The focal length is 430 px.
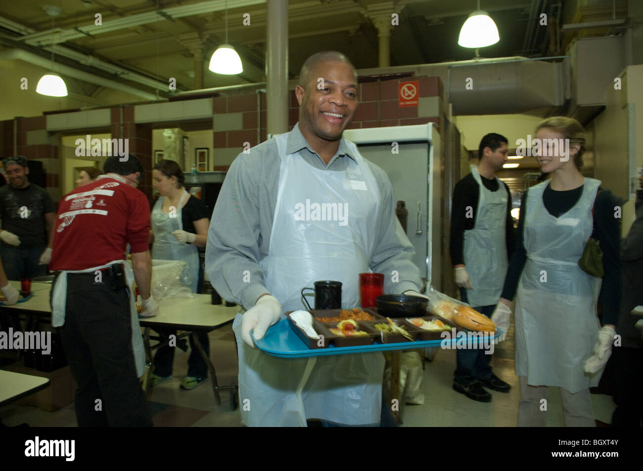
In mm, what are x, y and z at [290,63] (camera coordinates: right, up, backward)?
(-676, 3717, -9234)

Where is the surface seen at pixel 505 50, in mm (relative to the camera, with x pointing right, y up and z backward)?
(3743, 3758, -8711)

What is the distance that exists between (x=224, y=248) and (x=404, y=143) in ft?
8.80

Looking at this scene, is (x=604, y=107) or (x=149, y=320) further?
(x=604, y=107)

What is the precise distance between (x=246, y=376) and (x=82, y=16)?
7.32 meters

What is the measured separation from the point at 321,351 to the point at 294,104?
447 centimetres

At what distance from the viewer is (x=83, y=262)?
2.11 meters

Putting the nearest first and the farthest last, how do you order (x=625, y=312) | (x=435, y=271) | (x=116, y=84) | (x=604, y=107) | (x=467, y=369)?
(x=625, y=312) < (x=467, y=369) < (x=435, y=271) < (x=604, y=107) < (x=116, y=84)

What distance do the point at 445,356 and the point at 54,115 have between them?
22.9 ft

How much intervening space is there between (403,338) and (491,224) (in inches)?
92.3

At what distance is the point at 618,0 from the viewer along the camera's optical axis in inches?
187

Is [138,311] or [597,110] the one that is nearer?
[138,311]

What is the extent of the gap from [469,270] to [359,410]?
2072mm

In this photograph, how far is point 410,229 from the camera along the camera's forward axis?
3740 mm

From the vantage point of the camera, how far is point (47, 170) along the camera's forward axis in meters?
7.09

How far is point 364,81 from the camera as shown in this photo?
15.3ft

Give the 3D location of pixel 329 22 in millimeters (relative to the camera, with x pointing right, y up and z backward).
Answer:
(134, 3497, -7051)

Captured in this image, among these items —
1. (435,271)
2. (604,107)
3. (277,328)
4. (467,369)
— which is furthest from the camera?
(604,107)

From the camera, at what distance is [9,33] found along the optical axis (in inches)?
276

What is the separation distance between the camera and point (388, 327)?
1250 millimetres

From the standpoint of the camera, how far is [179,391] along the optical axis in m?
3.28

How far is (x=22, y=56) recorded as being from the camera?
704cm
